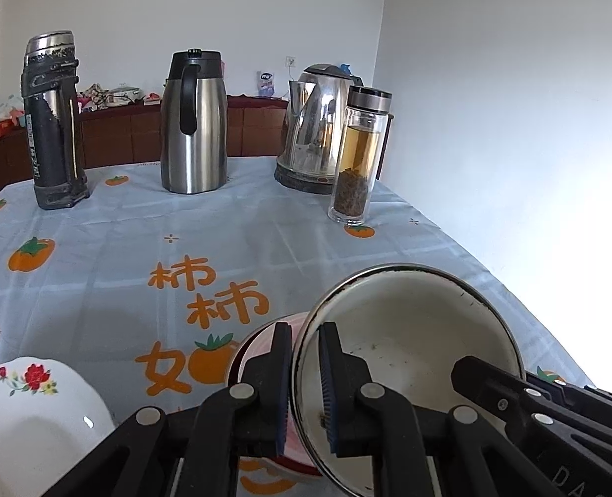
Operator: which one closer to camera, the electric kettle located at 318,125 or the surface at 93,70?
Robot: electric kettle located at 318,125
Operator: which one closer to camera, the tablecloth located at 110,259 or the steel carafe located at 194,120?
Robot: tablecloth
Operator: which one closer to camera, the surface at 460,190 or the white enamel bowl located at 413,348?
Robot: white enamel bowl located at 413,348
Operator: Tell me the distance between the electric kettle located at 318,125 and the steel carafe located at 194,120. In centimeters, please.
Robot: 23.1
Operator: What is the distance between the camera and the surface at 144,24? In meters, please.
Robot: 1.637
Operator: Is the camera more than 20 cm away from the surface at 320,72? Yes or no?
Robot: Yes.
